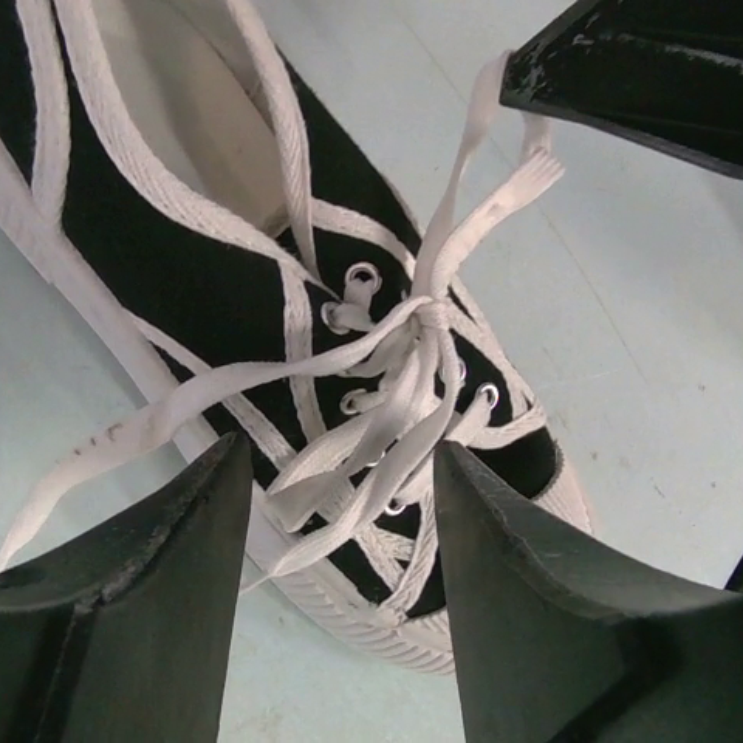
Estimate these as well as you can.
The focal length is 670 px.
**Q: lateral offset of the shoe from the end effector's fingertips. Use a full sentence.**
The horizontal offset in the image from the tool tip to the shoe is 1.6 centimeters left.

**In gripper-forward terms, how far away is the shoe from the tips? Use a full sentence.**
The approach-axis offset between the TCP and the shoe is 2.0 centimeters.

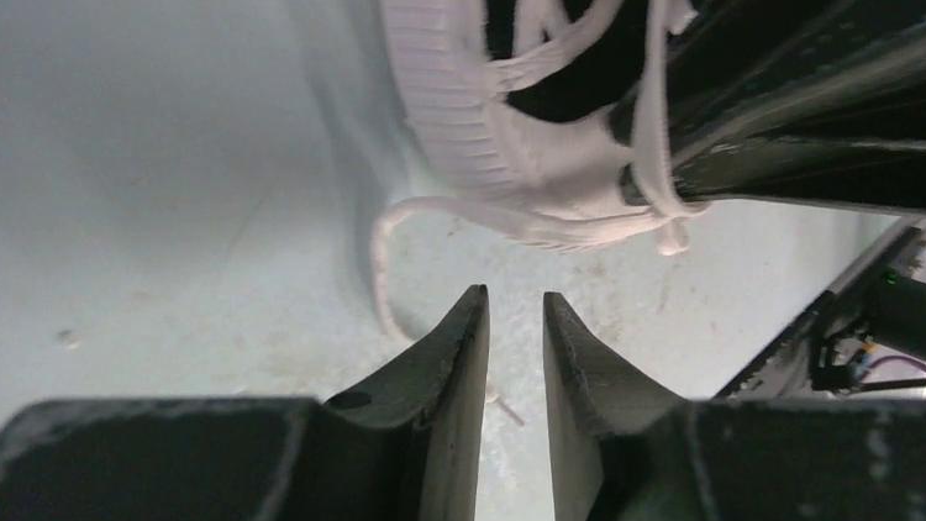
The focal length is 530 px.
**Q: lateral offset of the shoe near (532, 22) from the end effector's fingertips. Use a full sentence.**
The horizontal offset in the image from the tool tip to the shoe near (532, 22) is 0.5 centimeters right.

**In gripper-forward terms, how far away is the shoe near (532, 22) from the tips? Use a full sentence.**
The approach-axis offset between the TCP and the shoe near (532, 22) is 3.1 centimeters.

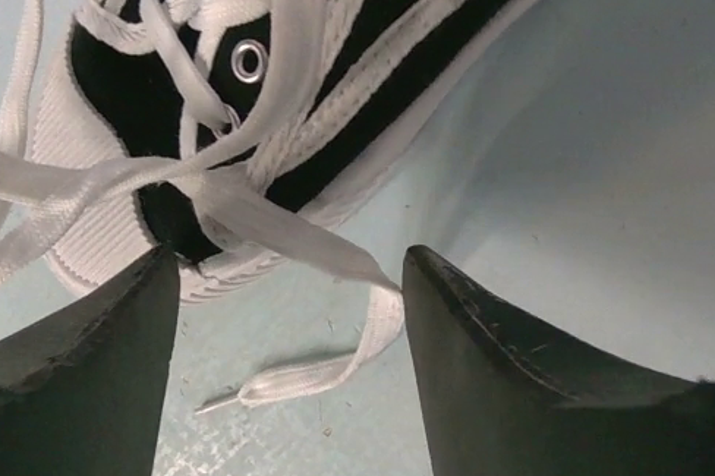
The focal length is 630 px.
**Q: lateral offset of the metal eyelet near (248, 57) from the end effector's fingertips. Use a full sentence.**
The horizontal offset in the image from the tool tip to the metal eyelet near (248, 57) is 0.8 centimeters left.

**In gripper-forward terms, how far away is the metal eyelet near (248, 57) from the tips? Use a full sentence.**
The approach-axis offset between the TCP and the metal eyelet near (248, 57) is 1.7 centimeters.

